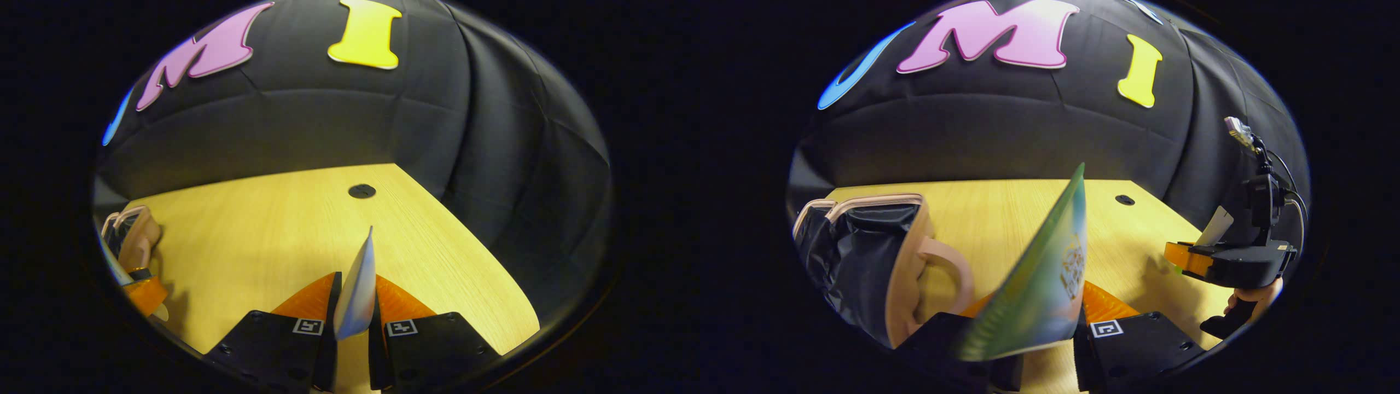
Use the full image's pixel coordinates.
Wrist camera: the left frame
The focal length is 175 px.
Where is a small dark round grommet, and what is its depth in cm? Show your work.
Pixel: (361, 191)
Opposite edges: (348, 191), (375, 191)
Apparent size = 375 - 348 = 27 px
Actual size ~ 5.4 cm
Depth = focal length * actual size / apparent size = 175 * 5.4 / 27 = 35.0 cm
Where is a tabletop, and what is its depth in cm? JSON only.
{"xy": [262, 230], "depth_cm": 24.8}
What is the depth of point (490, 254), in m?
0.186
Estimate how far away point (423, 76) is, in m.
0.299
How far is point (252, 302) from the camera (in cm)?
14.1
